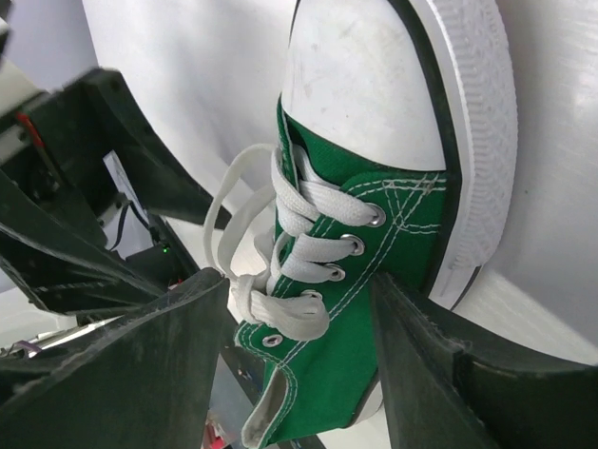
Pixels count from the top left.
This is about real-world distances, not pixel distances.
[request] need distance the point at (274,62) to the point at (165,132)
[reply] Roughly 25 cm
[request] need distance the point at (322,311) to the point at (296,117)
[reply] Roughly 8 cm
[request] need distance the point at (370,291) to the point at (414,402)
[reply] Roughly 6 cm
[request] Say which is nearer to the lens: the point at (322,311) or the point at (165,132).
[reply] The point at (322,311)
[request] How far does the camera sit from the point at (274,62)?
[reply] Roughly 22 cm
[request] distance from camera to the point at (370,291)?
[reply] Roughly 15 cm
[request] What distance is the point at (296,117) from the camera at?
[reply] Roughly 14 cm
